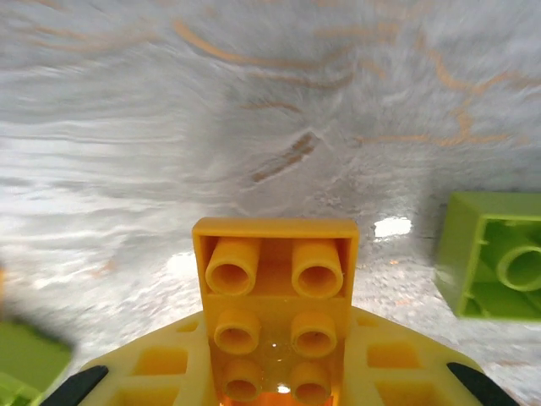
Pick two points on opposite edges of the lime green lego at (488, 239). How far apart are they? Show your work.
True span ≈ 3.5 cm
Endpoints: (488, 192), (488, 318)
Span in the image = 318 - 192 = 126 px
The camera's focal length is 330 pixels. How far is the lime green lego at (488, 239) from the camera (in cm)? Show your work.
Distance from the camera = focal length * true span / span in the image = 330 * 3.5 / 126 = 9.2 cm
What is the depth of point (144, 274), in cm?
12.3
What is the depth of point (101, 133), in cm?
10.5
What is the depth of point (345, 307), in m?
0.067
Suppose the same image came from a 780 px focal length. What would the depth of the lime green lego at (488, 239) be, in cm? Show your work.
Distance from the camera = focal length * true span / span in the image = 780 * 3.5 / 126 = 21.7 cm
